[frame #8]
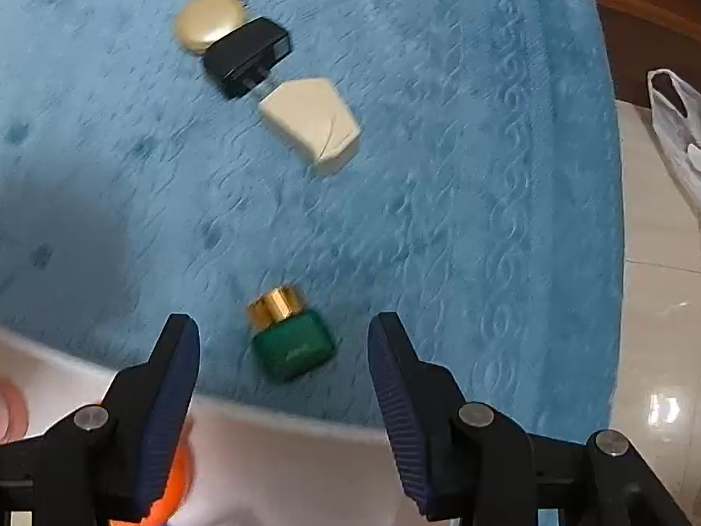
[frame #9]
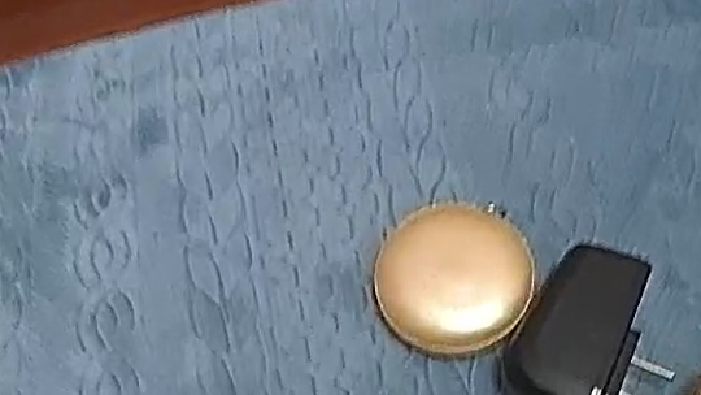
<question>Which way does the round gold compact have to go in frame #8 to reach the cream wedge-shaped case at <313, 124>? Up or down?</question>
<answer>Down.</answer>
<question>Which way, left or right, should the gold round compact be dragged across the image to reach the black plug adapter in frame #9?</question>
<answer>Right.</answer>
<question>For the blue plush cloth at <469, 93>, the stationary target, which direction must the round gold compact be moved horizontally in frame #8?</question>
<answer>Right.</answer>
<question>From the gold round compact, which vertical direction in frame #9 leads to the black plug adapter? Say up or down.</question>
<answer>Down.</answer>
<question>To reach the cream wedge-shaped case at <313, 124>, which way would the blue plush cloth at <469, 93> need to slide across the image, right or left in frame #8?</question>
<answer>Left.</answer>
